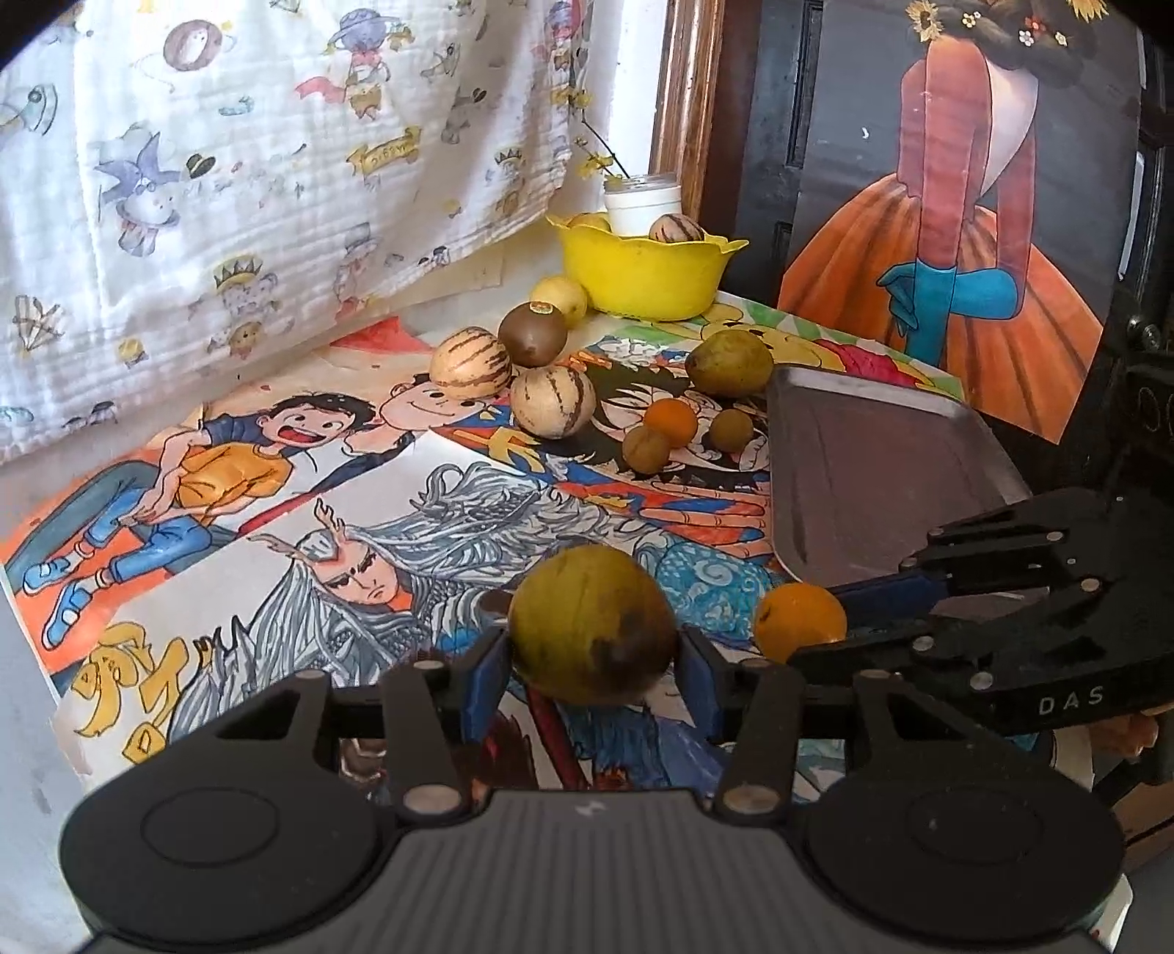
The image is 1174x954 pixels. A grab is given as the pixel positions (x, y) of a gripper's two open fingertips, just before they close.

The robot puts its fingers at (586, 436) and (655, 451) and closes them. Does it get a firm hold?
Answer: No

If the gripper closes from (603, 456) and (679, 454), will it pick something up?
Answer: Yes

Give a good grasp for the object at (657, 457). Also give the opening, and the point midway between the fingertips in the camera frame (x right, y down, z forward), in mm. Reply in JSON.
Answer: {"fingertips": [[597, 467], [689, 452]], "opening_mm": 63, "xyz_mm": [31, -28, 306]}

